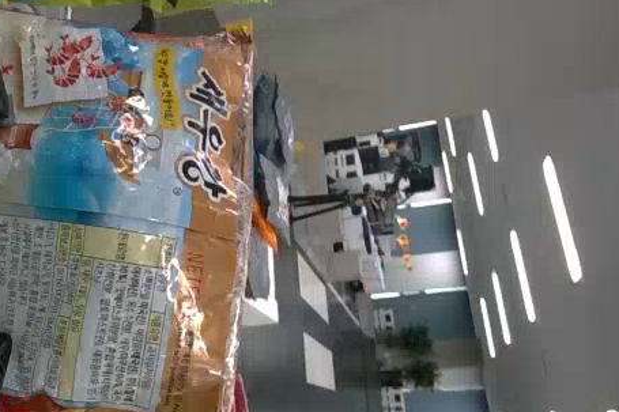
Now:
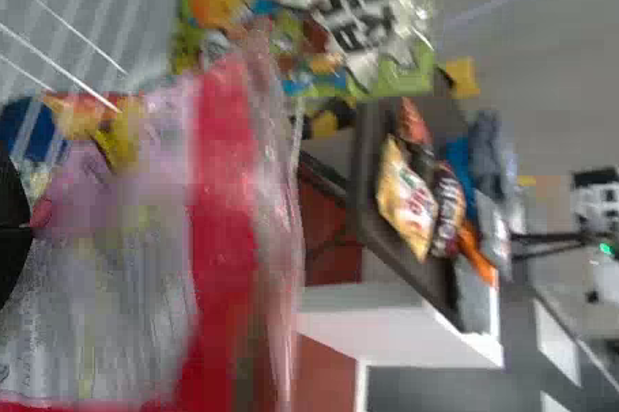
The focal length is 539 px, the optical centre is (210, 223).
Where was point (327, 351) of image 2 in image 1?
hidden
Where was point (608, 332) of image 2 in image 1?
[349, 275]
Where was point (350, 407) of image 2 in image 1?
hidden
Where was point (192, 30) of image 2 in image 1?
out of view
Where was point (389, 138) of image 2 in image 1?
hidden
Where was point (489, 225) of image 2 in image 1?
[272, 191]
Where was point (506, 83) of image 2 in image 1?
[283, 50]
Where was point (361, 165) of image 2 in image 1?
hidden
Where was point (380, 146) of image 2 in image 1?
hidden
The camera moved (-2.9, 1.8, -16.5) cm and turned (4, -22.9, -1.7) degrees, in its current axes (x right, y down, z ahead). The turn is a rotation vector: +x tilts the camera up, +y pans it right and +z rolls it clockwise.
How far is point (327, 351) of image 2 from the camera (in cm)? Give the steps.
In image 1: hidden, so can't triangulate
Estimated depth ≈ 247.0 cm
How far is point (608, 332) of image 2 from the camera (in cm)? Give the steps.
In image 1: (349, 275)
Lens distortion: too large to triangulate
Estimated depth ≈ 594.1 cm
